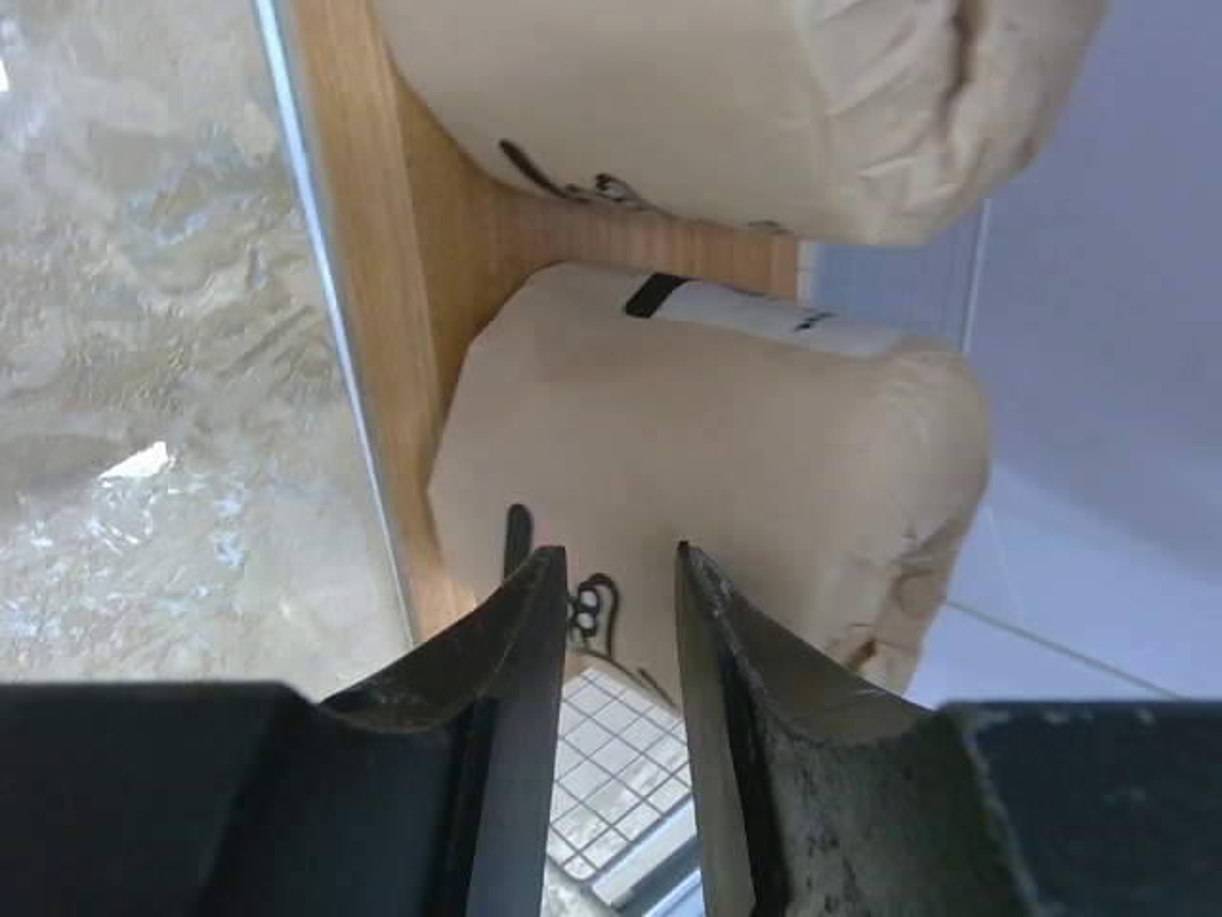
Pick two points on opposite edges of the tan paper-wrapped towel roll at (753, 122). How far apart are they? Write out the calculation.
Physical size ≈ 12.9 cm
Endpoints: (443, 122), (1054, 122)
Apparent size = 1054 − 443 = 611 px
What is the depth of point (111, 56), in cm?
14.6
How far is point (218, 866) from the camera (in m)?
0.03
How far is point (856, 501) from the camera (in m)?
0.13
